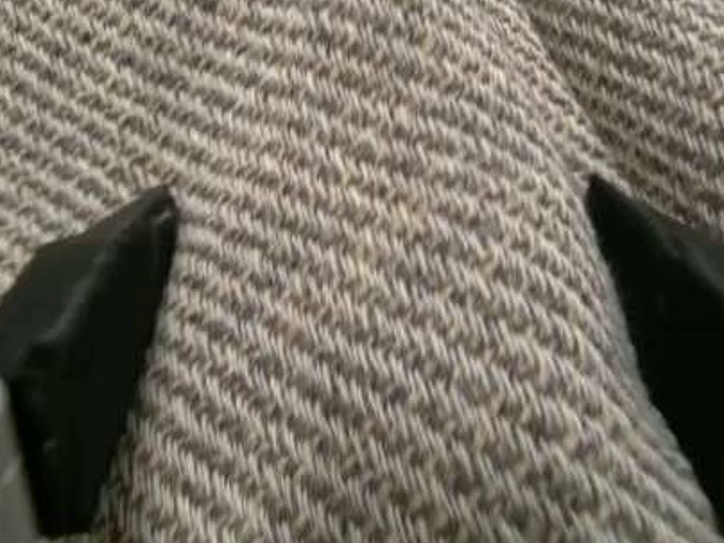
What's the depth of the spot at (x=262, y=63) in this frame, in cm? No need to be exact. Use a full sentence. The range from the camera to the spot at (x=262, y=63) is 14cm.
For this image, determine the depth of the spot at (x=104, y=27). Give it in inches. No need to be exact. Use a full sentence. The z-distance from the camera to the spot at (x=104, y=27) is 6in.
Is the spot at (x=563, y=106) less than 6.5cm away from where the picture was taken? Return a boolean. false
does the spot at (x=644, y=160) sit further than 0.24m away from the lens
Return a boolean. false
